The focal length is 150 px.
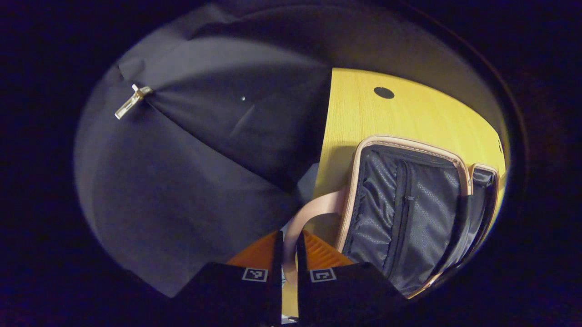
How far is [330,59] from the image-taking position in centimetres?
32.8

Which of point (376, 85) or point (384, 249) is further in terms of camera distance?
point (376, 85)

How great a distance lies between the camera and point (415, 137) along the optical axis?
210mm

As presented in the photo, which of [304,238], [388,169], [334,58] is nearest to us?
[304,238]

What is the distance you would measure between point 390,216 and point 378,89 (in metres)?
0.336

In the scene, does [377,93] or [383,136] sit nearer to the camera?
[383,136]

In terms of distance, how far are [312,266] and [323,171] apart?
0.170 meters

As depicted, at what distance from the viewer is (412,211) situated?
0.147 metres

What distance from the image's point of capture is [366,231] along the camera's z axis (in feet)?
0.498

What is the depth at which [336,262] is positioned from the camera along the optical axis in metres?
0.078

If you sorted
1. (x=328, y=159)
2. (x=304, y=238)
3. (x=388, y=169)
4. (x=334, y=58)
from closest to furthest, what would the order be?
(x=304, y=238) → (x=388, y=169) → (x=328, y=159) → (x=334, y=58)

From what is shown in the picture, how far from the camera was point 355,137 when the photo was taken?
237 millimetres

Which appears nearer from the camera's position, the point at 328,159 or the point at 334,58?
the point at 328,159

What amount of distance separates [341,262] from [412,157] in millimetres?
177

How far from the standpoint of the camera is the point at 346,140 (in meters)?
0.239

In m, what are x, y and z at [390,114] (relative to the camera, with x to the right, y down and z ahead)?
(0.200, -0.124, 0.239)

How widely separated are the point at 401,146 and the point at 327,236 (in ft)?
0.554

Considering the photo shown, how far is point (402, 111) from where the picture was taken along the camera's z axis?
0.237 metres

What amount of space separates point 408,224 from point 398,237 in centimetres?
2.6

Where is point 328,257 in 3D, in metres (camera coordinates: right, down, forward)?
(0.025, 0.075, 0.086)

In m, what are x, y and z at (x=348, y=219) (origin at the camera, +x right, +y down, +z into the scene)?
(0.055, 0.061, 0.135)

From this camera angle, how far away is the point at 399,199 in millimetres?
161

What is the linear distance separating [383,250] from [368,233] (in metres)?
0.046
